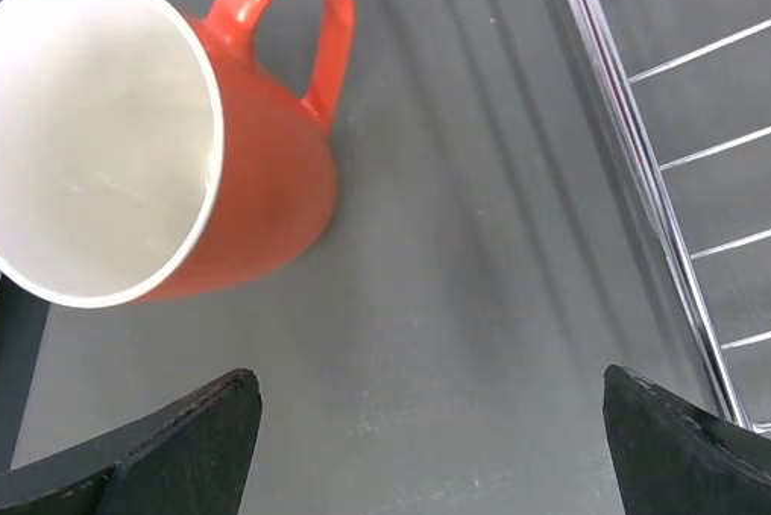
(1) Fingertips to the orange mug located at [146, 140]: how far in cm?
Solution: 14.3 centimetres
